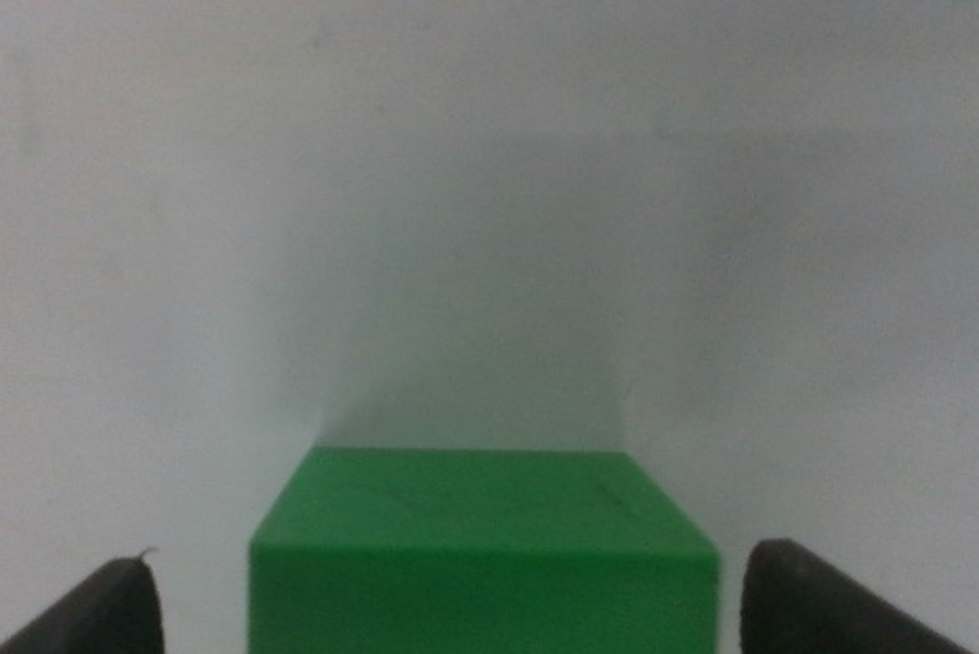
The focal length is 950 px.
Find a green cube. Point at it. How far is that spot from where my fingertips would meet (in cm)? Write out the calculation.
Where the fingertips would meet: pixel (448, 627), depth ~ 11.9 cm
Green cube: pixel (482, 612), depth ~ 10.9 cm
Forward = object depth - fingertip depth = 10.9 - 11.9 = -1.0 cm
Right of the fingertips ~ 0.3 cm
Down from the fingertips ~ -0.4 cm
Straight-line distance = sqrt(forward**2 + right**2 + down**2) = sqrt((-1.0)**2 + 0.3**2 + (-0.4)**2) = 1.1 cm
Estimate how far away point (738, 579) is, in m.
0.16
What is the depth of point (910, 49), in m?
0.16
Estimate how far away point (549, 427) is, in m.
0.16
